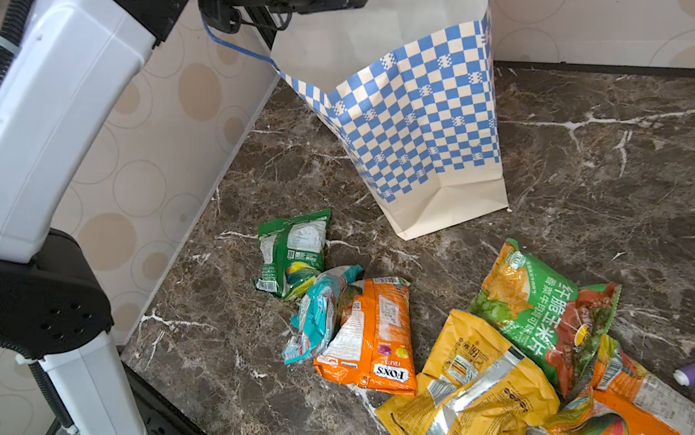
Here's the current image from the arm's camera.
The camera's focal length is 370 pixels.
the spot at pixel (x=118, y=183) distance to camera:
68.5 centimeters.
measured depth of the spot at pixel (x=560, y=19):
59.1 centimeters.
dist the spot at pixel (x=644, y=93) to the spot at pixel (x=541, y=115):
12.8 centimeters.
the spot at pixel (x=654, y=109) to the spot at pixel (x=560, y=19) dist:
18.3 centimeters.
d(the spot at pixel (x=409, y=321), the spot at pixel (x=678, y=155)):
39.2 centimeters.
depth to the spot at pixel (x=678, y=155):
48.2 centimeters.
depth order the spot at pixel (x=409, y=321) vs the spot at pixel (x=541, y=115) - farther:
The spot at pixel (x=541, y=115).
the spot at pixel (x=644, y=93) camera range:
53.7 centimeters.
